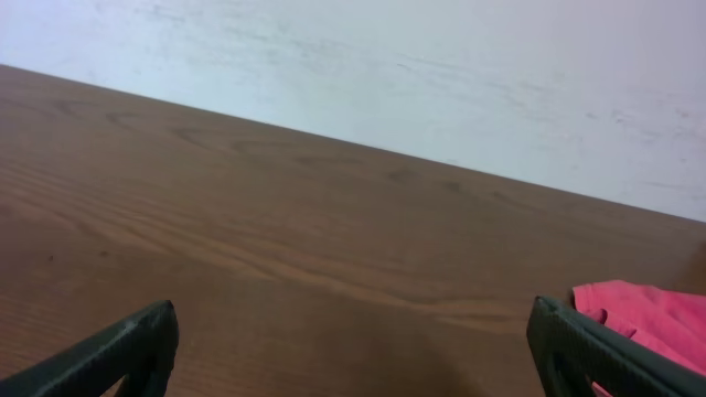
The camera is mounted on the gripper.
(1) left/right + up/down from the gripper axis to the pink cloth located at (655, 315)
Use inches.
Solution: 11.6 inches to the right, then 6.9 inches down.
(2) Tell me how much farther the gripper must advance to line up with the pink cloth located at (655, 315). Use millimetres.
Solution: Approximately 194 millimetres.
